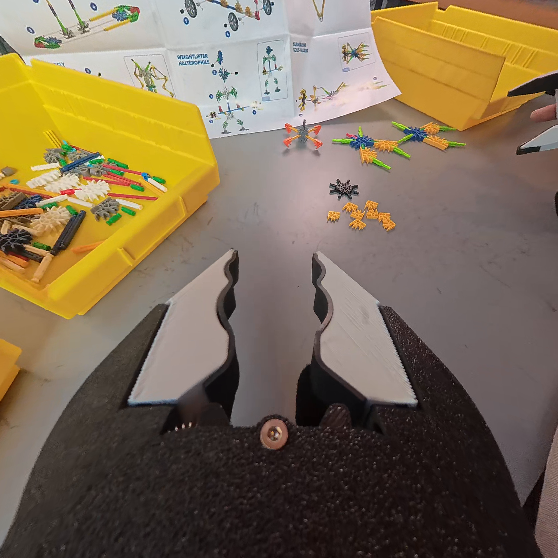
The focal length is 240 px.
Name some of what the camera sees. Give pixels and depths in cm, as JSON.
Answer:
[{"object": "grey table", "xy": [271, 194], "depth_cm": 32.4}, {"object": "yellow bin", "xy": [164, 166], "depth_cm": 30.8}]

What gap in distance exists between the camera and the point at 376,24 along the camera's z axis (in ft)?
1.478

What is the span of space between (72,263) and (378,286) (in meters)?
0.314

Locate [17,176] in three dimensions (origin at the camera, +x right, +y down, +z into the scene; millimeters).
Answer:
(-349, -138, 327)

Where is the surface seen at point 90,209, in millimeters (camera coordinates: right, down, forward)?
(-225, -84, 292)

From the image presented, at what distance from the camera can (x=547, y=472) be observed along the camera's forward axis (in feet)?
0.535

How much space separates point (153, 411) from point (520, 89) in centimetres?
45.7

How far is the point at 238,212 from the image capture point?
0.304m

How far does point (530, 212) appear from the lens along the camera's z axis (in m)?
0.313

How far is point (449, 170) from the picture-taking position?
0.361m

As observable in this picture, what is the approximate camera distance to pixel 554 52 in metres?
0.419

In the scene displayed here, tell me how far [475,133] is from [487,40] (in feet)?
0.761

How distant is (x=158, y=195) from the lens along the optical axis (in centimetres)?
30.9

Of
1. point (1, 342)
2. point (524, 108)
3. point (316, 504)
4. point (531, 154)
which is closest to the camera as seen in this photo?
point (316, 504)

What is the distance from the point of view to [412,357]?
0.074m

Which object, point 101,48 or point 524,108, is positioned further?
point 524,108

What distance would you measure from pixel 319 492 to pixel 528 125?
67.6 centimetres

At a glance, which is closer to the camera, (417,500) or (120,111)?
(417,500)
